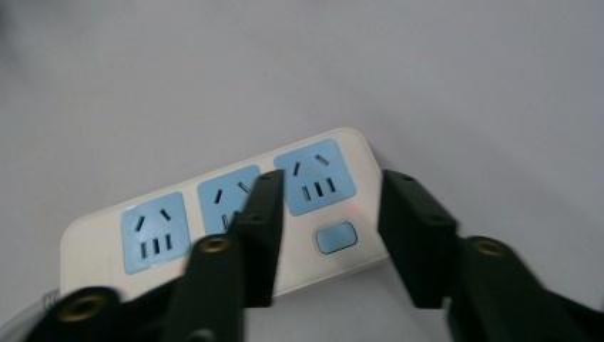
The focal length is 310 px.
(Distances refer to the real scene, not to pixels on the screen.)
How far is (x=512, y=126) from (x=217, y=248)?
191mm

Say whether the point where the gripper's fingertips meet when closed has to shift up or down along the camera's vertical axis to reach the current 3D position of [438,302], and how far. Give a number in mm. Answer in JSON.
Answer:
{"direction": "down", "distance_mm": 25}

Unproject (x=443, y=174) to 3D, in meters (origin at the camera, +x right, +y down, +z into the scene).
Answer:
(0.082, 0.002, 0.178)

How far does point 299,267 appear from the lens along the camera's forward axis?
13.9cm

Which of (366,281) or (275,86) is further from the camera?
(275,86)

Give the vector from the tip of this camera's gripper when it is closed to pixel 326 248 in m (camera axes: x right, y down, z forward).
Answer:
(0.003, 0.029, 0.029)

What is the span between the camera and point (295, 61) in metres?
0.22

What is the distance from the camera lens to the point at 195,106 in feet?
0.72

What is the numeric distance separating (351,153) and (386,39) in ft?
0.37

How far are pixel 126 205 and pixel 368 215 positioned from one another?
0.408 ft

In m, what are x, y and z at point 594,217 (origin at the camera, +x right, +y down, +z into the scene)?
(0.151, 0.024, 0.158)

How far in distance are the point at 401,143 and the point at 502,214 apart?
0.07 meters

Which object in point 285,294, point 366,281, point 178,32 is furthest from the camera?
point 178,32

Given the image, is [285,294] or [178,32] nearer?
[285,294]

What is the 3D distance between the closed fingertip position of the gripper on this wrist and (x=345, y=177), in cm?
4.3

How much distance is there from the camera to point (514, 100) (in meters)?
0.19

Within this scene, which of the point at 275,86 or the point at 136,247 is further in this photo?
the point at 275,86

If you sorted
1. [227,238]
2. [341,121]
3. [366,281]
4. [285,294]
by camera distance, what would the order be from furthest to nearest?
[341,121] → [366,281] → [285,294] → [227,238]

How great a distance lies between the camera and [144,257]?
0.490 ft

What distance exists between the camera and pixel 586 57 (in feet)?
0.64

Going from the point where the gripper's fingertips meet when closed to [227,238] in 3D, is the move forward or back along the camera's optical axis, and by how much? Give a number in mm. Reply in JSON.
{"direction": "back", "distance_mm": 41}

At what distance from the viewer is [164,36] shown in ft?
0.83

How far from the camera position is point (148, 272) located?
0.15 m

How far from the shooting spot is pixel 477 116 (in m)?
0.19

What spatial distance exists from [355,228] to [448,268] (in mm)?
72

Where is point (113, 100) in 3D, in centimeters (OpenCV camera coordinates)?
(-14.1, -5.3, 23.1)

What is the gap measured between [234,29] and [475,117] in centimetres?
18.7
